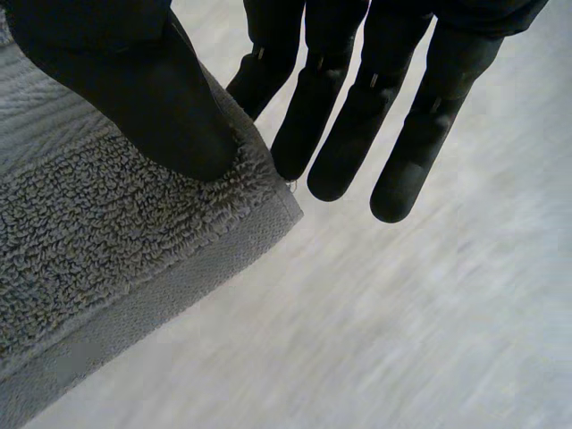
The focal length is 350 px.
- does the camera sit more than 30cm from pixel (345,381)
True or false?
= true
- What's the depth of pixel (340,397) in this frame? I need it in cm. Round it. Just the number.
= 54
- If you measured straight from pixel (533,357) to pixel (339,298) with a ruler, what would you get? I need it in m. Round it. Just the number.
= 0.47
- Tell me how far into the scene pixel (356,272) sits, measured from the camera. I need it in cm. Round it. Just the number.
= 58
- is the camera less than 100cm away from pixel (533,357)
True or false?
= true
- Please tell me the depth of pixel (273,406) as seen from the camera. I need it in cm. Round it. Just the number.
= 50
